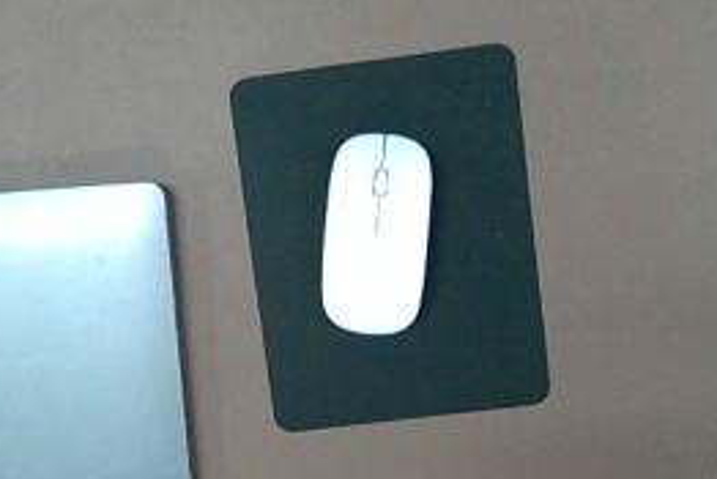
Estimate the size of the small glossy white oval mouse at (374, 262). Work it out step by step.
True span ≈ 11.4 cm
Edges: (368, 333), (385, 134)
Span in pixels = √((385 - 368)² + (333 - 134)²) = 200 px
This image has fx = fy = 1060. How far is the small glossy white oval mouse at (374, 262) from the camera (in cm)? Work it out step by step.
Depth = focal length · true span / span in pixels = 1060 · 11.4 / 200 = 60.4 cm
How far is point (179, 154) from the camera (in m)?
0.617
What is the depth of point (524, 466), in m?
0.633
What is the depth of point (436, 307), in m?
0.622
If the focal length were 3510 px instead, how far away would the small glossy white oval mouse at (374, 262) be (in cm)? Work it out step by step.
Depth = focal length · true span / span in pixels = 3510 · 11.4 / 200 = 200.1 cm
